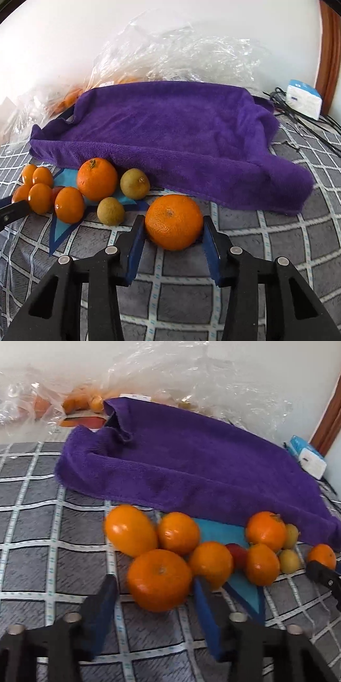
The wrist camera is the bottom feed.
The large orange located at [159, 579] is how far from the camera? No need to be exact.
About 102 mm from the camera.

The purple towel located at [190, 467] is how far from the camera? No need to be exact.
About 237 mm from the camera.

The spot at pixel [289, 496] is how far from the camera? No need to be exact.
About 273 mm from the camera.

The spot at pixel [173, 640] is how far from the camera? No need to be exact.
About 102 mm from the camera.

The spot at pixel [108, 577] is how far from the camera? No need to be exact.
About 104 mm from the camera.

The spot at pixel [269, 423] is how far from the camera? No need to be exact.
About 410 mm from the camera.

Which is closer: the spot at pixel [145, 410], the spot at pixel [163, 534]?
Looks like the spot at pixel [163, 534].

